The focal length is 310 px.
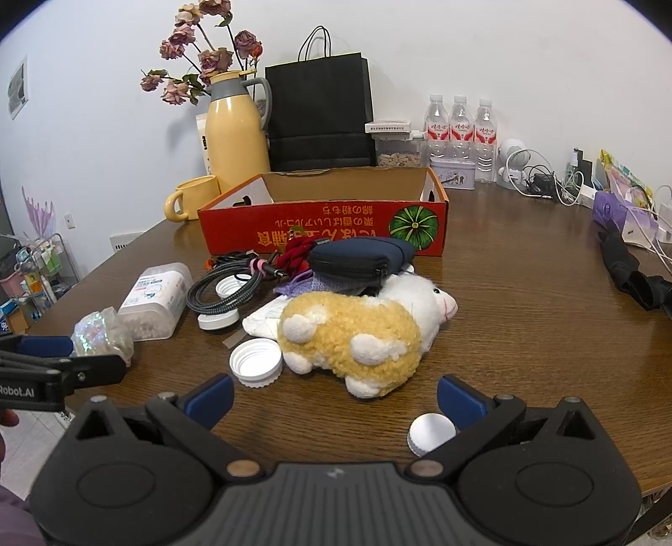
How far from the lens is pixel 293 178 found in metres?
0.560

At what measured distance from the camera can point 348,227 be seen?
0.365m

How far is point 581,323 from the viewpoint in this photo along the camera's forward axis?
9.49 inches

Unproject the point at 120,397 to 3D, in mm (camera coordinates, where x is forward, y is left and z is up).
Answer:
(216, 188, -82)

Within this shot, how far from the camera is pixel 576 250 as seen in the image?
0.371 metres

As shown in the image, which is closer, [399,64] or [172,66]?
[399,64]

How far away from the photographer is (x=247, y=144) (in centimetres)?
59.3

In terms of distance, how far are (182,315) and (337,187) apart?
1.239ft

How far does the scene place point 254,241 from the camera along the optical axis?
1.306 ft

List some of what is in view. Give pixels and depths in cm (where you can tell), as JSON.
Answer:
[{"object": "wire storage rack", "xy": [37, 269]}, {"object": "plush sheep", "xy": [357, 335], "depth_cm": 18.2}, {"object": "black paper shopping bag", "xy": [321, 112], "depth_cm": 63.7}, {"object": "red carton", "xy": [328, 227], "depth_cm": 36.8}, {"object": "round dark wooden table", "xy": [525, 294], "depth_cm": 29.0}, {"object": "loose white cap", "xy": [256, 362], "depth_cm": 22.3}]

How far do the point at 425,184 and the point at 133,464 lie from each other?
56.5cm

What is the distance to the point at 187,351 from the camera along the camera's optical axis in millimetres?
261

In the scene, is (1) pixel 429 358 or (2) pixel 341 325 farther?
(1) pixel 429 358

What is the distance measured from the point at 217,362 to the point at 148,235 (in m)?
0.475

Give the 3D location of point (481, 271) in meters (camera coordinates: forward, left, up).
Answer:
(0.334, -0.169, 0.036)

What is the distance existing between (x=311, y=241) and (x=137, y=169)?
108.1 centimetres

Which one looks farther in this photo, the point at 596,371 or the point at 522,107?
the point at 522,107

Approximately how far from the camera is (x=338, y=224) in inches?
14.37
